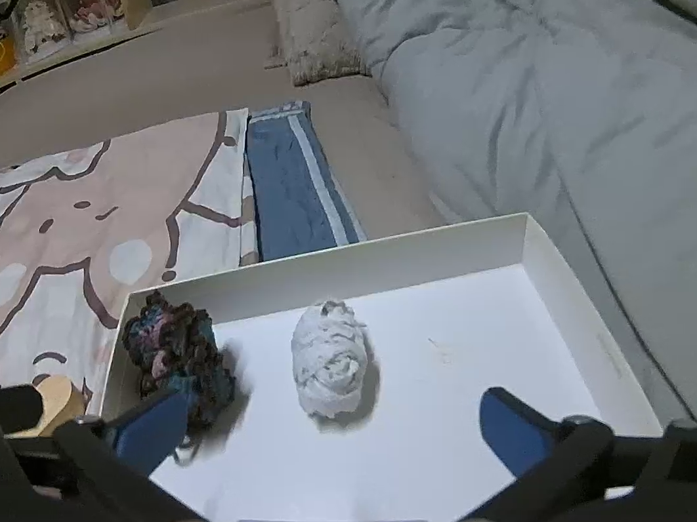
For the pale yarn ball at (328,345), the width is five centimetres.
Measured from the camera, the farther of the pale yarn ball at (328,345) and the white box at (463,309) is the white box.
